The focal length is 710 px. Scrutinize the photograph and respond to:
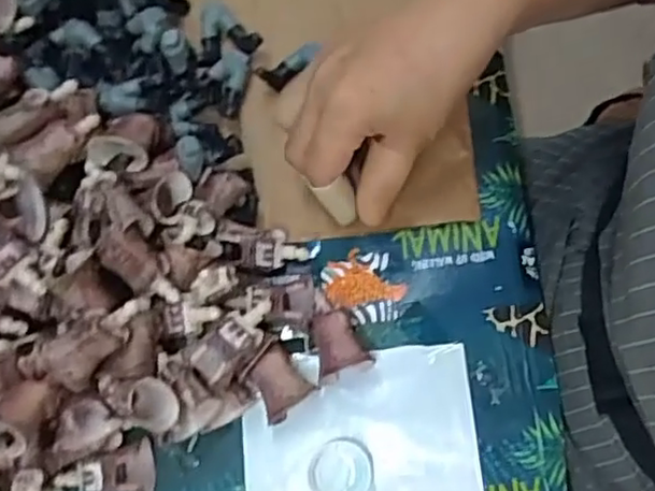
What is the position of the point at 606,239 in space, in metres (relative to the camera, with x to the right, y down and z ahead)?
(0.166, -0.004, 0.415)

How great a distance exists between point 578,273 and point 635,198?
14.1 cm

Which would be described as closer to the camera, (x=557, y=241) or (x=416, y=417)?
(x=416, y=417)

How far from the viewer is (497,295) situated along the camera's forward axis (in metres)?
0.387

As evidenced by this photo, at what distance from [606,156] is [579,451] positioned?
0.210 m

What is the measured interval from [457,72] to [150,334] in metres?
0.200

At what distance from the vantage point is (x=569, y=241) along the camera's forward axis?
1.475ft

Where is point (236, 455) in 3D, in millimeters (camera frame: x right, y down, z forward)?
(-48, 110, 384)

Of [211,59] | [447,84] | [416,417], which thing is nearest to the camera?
[447,84]

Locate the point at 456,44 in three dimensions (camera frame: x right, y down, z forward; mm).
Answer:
(62, -96, 336)

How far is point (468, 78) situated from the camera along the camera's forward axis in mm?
347

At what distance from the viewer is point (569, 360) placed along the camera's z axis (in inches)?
16.71

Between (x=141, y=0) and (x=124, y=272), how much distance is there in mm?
165

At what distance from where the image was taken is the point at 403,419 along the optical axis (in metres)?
0.378

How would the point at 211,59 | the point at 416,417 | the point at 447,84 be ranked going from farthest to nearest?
the point at 211,59
the point at 416,417
the point at 447,84

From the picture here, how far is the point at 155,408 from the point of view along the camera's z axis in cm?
35.6

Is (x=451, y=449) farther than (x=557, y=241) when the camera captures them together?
No

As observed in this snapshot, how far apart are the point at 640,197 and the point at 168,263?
233 mm

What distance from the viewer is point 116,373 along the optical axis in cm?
35.7

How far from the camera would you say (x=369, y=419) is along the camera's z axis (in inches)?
14.96

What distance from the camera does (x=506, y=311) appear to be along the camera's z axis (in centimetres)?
38.5

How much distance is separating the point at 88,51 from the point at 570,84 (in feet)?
2.325

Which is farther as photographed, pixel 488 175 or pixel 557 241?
pixel 557 241
